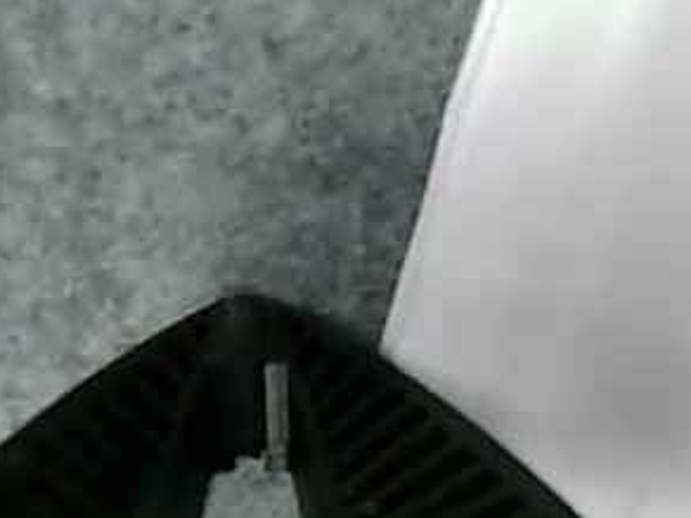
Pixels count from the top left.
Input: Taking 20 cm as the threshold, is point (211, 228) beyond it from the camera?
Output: no
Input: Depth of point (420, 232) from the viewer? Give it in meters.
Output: 0.120 m, roughly.
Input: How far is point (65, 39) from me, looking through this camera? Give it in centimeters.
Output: Its depth is about 11.0 cm.
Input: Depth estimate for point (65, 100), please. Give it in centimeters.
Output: It's roughly 11.3 cm from the lens.
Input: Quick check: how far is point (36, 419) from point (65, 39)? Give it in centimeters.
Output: The distance is about 3.9 cm.
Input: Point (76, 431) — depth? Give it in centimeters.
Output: Maybe 10.4 cm.
